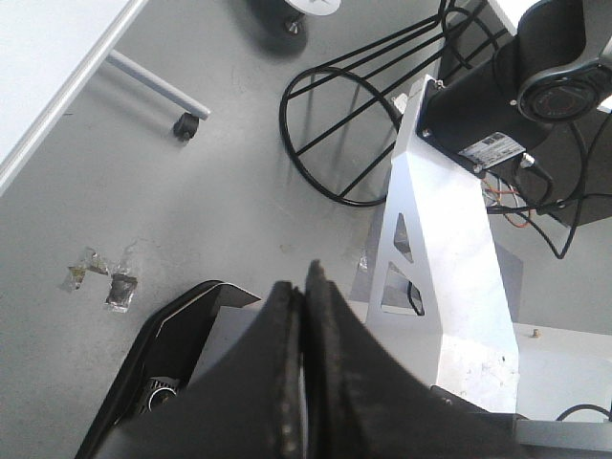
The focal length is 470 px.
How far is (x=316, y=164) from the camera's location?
1.440 meters

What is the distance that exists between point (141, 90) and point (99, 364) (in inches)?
25.29

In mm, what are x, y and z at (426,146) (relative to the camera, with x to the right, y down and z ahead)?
(123, -63, 481)

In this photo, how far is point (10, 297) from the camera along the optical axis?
89.5 centimetres

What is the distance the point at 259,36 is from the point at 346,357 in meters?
1.484

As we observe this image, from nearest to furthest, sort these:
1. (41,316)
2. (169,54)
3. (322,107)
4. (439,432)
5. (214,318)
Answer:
(439,432), (41,316), (214,318), (169,54), (322,107)

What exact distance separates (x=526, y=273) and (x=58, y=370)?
67.64 inches

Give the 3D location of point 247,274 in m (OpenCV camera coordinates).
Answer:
(-0.152, 0.170, 1.193)

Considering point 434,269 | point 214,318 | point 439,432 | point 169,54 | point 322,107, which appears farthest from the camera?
point 322,107

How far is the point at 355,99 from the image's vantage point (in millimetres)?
1599

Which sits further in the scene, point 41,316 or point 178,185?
point 178,185

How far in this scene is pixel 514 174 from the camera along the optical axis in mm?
486

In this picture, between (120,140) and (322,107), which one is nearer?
(120,140)

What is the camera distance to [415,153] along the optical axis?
473 millimetres

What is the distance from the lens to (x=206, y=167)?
1207 millimetres

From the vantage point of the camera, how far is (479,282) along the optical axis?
54.1 cm

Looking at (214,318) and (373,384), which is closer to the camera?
(373,384)

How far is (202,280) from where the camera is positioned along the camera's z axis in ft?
3.662

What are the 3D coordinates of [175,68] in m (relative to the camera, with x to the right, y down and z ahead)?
(-0.348, -0.371, 1.250)

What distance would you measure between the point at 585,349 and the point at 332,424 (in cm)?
60.1

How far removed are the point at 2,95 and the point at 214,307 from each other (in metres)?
0.771

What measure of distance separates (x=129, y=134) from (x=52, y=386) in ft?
1.835

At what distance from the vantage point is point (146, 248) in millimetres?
1057
